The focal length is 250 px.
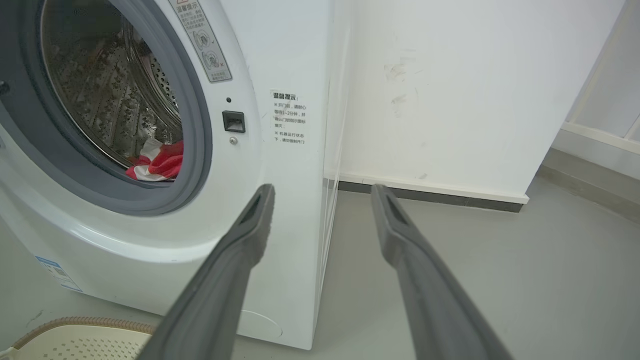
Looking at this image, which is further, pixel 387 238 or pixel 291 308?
pixel 291 308

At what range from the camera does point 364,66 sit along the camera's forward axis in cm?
75.4

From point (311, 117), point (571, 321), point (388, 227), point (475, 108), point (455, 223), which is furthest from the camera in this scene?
point (455, 223)

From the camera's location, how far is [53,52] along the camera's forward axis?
0.38 metres

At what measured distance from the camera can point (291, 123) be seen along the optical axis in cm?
23.1

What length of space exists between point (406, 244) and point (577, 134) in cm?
162.9

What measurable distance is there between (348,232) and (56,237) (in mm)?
687

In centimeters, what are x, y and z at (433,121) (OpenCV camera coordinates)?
(37.6, -18.0, 80.0)

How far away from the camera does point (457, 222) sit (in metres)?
0.86

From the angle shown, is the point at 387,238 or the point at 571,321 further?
the point at 571,321

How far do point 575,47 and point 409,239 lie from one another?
0.93 m

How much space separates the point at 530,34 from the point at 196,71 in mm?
835

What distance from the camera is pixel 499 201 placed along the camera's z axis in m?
0.89

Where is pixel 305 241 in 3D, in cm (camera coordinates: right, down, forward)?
(-1.6, 8.3, 31.4)

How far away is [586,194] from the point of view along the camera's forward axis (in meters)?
0.99

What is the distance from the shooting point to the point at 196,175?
30.9 centimetres

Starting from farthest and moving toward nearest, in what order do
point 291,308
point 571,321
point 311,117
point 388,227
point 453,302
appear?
point 571,321 → point 291,308 → point 311,117 → point 388,227 → point 453,302

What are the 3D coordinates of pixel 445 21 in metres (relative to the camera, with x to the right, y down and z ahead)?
(0.346, -0.419, 0.654)

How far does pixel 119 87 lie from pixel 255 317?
64.0 centimetres

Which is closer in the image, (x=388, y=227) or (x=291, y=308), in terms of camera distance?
(x=388, y=227)

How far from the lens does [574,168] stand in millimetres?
1086

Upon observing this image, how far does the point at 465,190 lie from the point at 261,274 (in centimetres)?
82.2

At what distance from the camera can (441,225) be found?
0.84m
